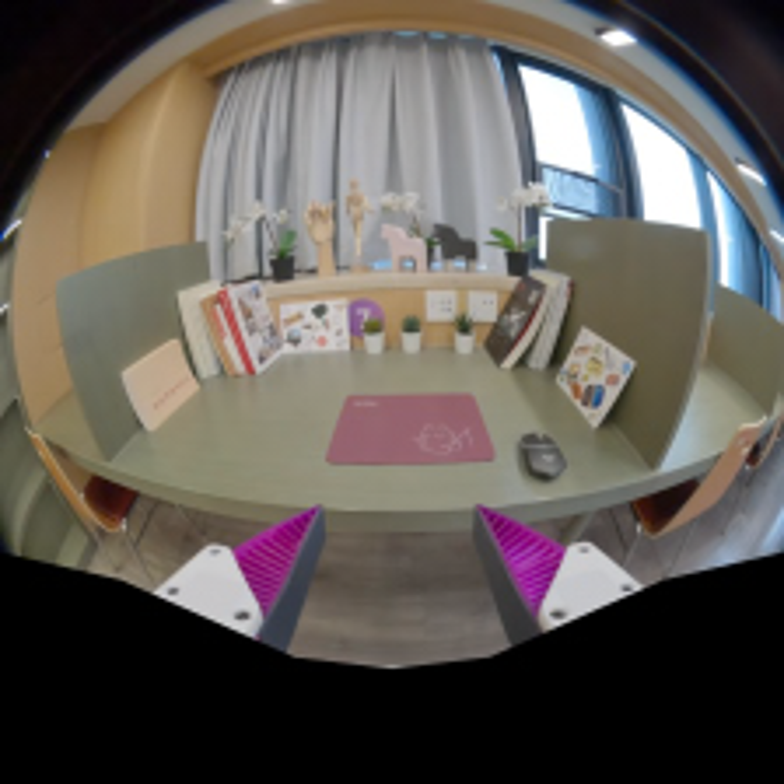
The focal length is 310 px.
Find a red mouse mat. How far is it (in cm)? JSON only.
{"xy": [414, 428], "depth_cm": 52.3}
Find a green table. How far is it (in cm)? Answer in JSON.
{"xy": [211, 449], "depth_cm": 48.3}
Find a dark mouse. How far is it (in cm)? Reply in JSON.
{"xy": [540, 456], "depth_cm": 39.8}
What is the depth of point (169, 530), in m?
1.062
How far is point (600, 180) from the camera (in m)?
1.030
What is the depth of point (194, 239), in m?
1.033
